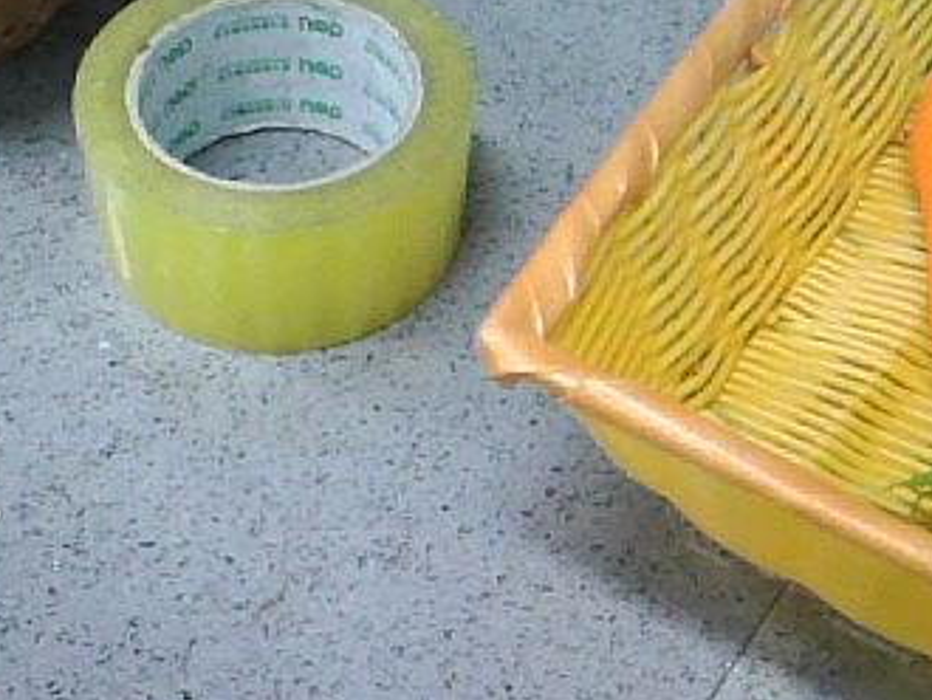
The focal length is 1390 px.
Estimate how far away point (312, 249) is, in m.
0.36
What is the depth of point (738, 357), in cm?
36.1
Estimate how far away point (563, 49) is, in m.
0.46
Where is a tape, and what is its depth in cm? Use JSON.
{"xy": [249, 46], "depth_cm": 41.7}
